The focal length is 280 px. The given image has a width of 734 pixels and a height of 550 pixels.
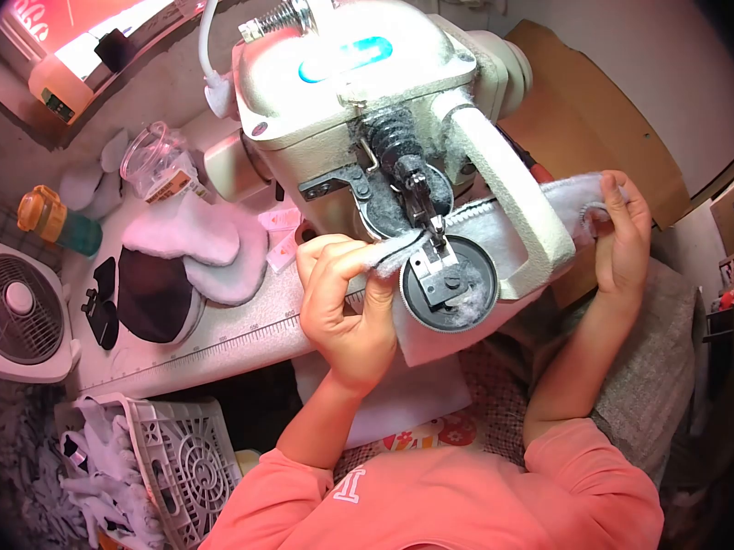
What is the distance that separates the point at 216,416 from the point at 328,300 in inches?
21.67

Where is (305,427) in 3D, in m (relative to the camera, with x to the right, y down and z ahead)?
(-0.061, 0.156, 0.253)

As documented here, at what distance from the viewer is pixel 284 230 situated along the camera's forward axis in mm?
344

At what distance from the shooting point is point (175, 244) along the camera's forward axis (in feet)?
0.931

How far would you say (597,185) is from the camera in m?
0.161

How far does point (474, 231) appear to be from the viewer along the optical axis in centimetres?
16.6

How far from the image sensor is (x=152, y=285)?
11.15 inches

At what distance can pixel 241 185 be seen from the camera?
205 mm

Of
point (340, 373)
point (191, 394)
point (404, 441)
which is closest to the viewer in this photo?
point (340, 373)

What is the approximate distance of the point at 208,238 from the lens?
12.03 inches

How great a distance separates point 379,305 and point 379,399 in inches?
11.26

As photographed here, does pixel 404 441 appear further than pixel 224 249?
Yes

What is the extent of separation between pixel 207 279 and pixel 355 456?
0.334m

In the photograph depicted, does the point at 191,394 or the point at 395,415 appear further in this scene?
the point at 191,394

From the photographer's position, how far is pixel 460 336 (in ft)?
0.692

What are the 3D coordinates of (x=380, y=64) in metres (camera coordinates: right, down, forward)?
(0.008, -0.107, 0.115)

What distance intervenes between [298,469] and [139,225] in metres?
0.368

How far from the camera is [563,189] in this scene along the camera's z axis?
6.26 inches

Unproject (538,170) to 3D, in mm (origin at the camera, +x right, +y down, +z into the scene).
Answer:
(218, -131, 291)

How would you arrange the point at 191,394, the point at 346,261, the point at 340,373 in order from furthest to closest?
the point at 191,394 → the point at 340,373 → the point at 346,261

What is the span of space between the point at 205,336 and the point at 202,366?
4.3cm

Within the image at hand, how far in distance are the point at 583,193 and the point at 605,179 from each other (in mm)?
29
